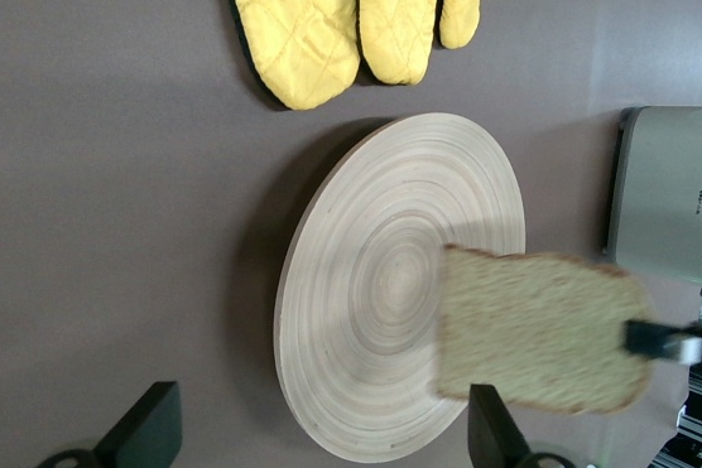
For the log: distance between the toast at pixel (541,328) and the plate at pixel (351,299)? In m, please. Approximately 0.15 metres.
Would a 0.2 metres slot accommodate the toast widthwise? yes
